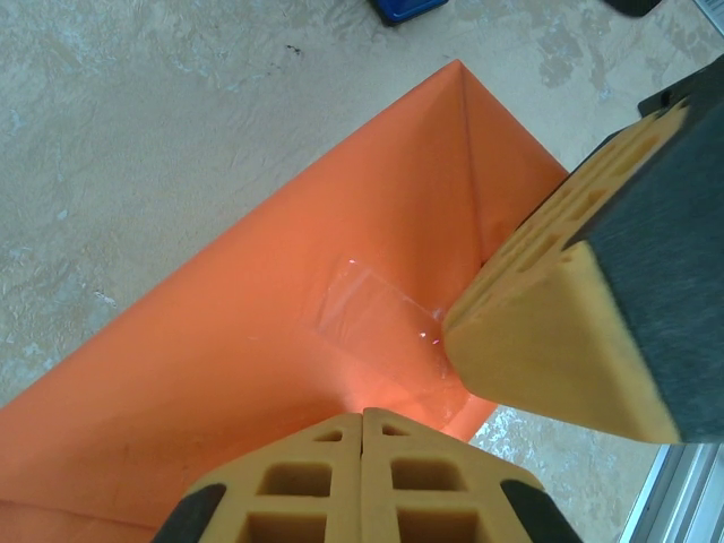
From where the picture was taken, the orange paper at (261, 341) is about 9 cm away.
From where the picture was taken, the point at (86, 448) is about 8 cm away.
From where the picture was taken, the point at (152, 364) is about 8 cm away.
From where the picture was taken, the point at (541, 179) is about 12 cm away.
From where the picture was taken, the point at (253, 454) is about 7 cm away.
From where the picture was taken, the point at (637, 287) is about 7 cm away.
